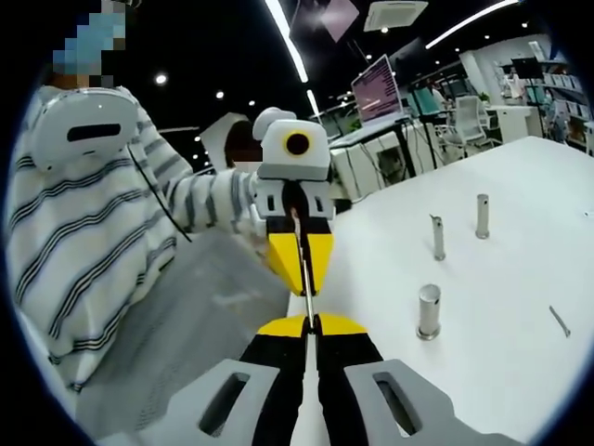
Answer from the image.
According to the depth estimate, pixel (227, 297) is 9.7 inches from the camera.
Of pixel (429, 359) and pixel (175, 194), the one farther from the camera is pixel (175, 194).
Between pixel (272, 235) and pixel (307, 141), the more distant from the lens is pixel (307, 141).
